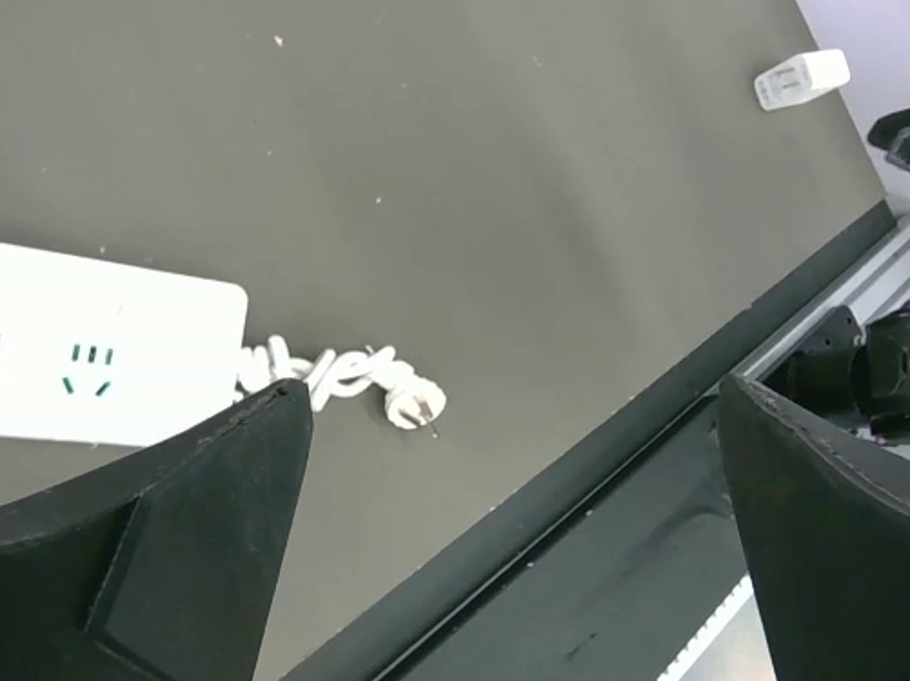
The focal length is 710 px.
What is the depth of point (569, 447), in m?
0.46
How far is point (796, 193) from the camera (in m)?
0.63
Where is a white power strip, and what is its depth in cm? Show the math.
Pixel: (44, 345)
Edge pixels: (56, 437), (83, 260)
Size in pixels = √((83 - 56)² + (437 - 260)²) = 179 px
Actual size ≈ 7.7 cm
Depth = focal length · actual size / size in pixels = 710 · 7.7 / 179 = 30.5 cm
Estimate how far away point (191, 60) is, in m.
0.38
